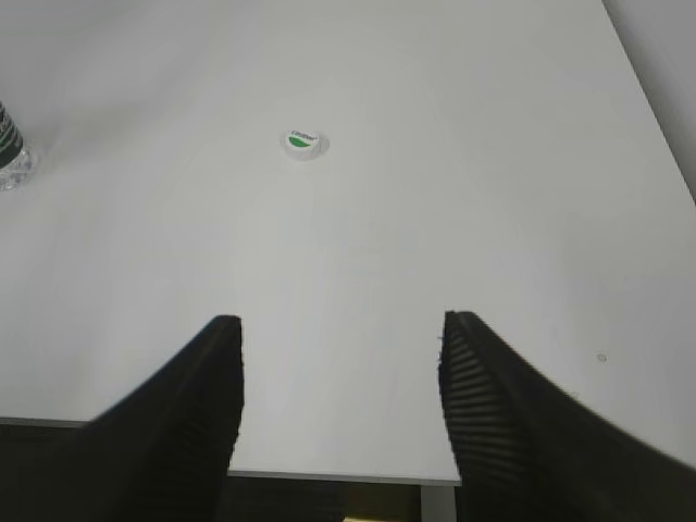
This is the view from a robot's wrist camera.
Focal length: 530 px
### Suppose you drive the end effector forward by 42 centimetres. Would you still come up short of the bottle at x=17, y=160? Return JSON.
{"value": false}

### Is the target, the bottle at x=17, y=160, left or right of where the fingers are? Return JSON.
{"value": "left"}

